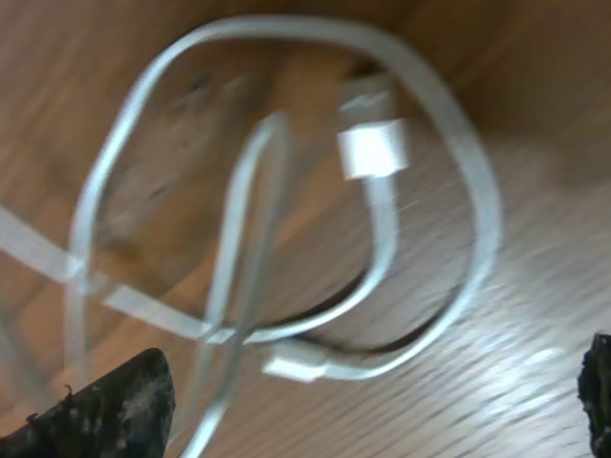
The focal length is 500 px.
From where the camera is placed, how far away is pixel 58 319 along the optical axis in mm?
202

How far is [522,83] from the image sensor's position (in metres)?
0.117

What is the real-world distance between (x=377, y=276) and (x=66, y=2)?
0.124 metres

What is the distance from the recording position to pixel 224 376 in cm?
18.3

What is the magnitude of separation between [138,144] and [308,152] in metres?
0.057

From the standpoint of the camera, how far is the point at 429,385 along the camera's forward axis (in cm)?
15.5

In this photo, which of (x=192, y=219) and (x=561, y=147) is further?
(x=192, y=219)

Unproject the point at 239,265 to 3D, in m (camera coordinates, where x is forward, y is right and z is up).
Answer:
(0.165, -0.021, -0.012)

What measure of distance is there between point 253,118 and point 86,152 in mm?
62

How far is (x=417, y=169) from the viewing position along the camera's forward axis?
134 mm

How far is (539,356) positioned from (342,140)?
8.5cm

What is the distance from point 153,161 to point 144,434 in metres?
0.092

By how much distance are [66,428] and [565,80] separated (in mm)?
122

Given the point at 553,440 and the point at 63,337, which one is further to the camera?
the point at 63,337

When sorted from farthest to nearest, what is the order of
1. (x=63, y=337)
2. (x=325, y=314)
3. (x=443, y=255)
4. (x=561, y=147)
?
1. (x=63, y=337)
2. (x=325, y=314)
3. (x=443, y=255)
4. (x=561, y=147)

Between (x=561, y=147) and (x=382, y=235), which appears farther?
(x=382, y=235)

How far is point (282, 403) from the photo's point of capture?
178 mm

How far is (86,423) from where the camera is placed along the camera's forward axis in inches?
3.00

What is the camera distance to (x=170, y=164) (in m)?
0.161

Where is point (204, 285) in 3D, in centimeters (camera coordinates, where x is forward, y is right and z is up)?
(17.3, -3.3, -1.9)

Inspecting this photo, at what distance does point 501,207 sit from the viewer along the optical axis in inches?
5.07

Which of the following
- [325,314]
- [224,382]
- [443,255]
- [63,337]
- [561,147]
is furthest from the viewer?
[63,337]

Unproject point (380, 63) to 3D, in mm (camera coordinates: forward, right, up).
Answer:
(128, 20, 44)
